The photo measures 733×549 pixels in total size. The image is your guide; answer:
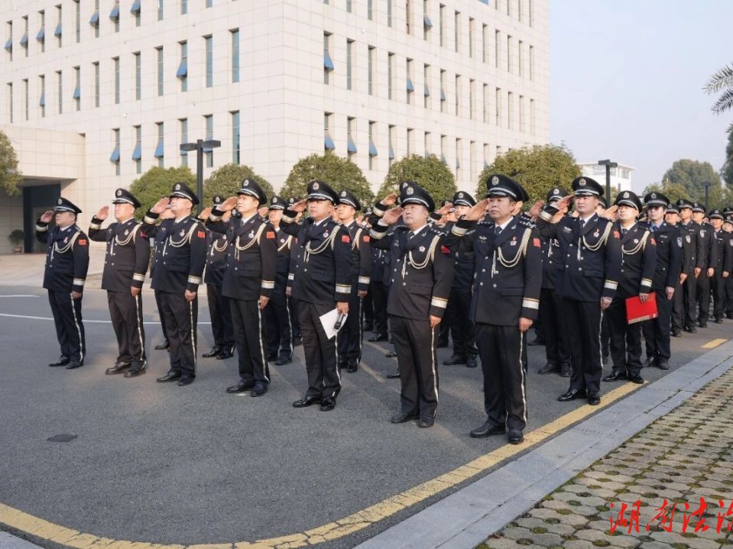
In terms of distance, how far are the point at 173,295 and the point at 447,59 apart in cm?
4295

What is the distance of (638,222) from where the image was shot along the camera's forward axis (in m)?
9.59

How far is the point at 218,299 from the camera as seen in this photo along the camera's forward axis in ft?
34.3

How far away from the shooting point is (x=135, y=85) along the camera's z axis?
43875 mm

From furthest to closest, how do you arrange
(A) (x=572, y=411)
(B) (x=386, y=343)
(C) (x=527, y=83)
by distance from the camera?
(C) (x=527, y=83) → (B) (x=386, y=343) → (A) (x=572, y=411)

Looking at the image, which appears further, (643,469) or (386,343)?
(386,343)

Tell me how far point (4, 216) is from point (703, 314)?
48073mm

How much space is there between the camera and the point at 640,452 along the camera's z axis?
5601 millimetres

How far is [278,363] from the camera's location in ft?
32.2

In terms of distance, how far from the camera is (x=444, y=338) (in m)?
11.5

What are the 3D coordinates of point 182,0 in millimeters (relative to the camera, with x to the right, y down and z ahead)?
(-10069, -15003, 41361)

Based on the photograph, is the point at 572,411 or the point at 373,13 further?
the point at 373,13

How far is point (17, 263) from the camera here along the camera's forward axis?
38.7 meters

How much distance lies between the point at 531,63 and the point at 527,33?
89.0 inches

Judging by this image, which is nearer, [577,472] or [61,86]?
[577,472]

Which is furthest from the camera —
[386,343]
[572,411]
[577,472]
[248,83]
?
[248,83]

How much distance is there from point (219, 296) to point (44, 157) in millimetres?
39681

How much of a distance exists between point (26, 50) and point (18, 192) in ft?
47.4

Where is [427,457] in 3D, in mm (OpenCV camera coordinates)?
(453, 1359, 5580)

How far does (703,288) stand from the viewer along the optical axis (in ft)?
43.8

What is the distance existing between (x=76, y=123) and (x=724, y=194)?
198 ft

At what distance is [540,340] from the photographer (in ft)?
38.2

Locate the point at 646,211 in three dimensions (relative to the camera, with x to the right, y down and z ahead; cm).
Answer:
(400, -91, 1071)
